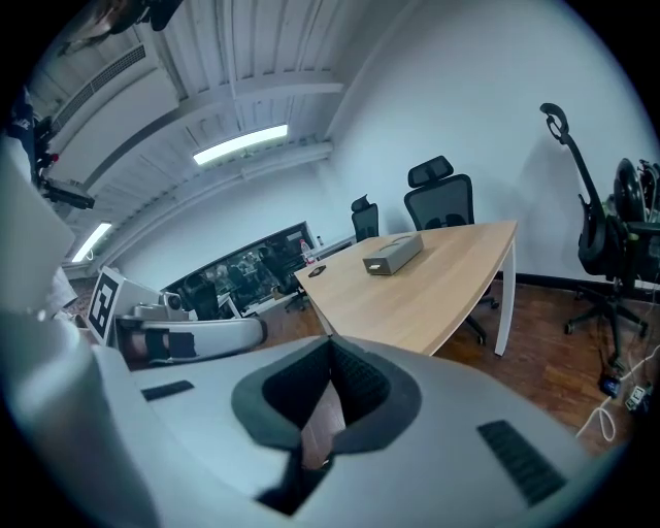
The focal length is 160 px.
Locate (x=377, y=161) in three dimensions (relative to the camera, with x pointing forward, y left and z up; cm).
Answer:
(184.9, -64.0, 135.2)

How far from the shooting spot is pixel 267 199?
2958 millimetres

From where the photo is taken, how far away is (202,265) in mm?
2731

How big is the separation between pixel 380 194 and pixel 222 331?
2.41 meters

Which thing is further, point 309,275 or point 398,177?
point 398,177

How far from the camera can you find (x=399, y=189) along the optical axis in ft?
5.84

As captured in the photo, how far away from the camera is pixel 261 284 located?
3180 millimetres

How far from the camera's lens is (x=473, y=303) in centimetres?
23.2

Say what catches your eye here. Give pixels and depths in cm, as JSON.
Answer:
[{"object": "box", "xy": [392, 253], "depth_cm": 48.8}]

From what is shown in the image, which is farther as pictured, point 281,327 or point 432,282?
point 281,327

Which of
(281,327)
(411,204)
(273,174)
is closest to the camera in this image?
(411,204)

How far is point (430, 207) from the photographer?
1043 mm

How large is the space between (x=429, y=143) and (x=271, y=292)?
3.46 m

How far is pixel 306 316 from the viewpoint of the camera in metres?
2.18

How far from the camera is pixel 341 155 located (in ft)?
7.96

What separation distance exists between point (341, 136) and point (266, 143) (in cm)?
145.3

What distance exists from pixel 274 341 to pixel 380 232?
226.7 cm

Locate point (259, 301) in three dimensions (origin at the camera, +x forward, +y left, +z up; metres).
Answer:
(3.192, 1.562, -0.887)
